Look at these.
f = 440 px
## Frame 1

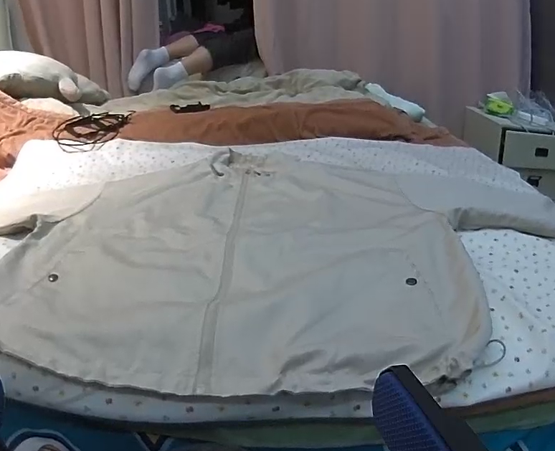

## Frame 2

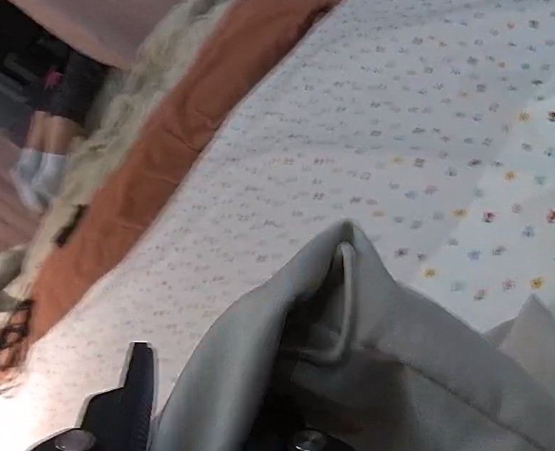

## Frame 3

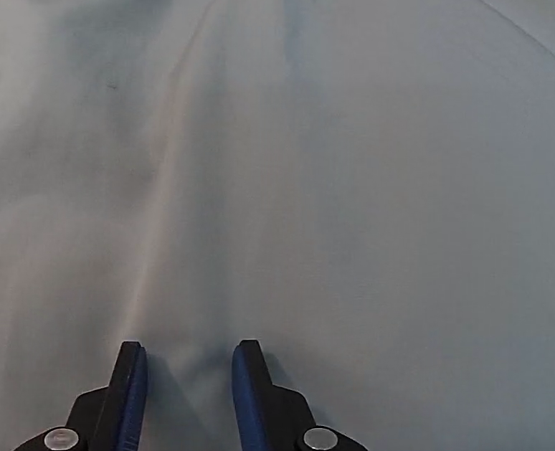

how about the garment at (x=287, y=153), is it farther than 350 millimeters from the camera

Nope.

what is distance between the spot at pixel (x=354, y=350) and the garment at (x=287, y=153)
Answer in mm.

67 millimeters.

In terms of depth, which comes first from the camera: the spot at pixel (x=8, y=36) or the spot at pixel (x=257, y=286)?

The spot at pixel (x=257, y=286).

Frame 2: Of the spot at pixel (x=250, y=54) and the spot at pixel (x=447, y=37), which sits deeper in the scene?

The spot at pixel (x=250, y=54).

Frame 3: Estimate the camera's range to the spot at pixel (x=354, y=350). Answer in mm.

126 millimeters.

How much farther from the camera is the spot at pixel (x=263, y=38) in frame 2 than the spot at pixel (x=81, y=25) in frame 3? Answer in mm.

466 millimeters.

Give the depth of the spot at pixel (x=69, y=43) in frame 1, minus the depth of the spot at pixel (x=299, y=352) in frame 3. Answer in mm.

1640 millimeters.

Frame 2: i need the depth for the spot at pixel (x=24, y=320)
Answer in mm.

787 millimeters.

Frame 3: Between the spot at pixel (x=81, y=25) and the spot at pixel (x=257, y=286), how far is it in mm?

146 millimeters.

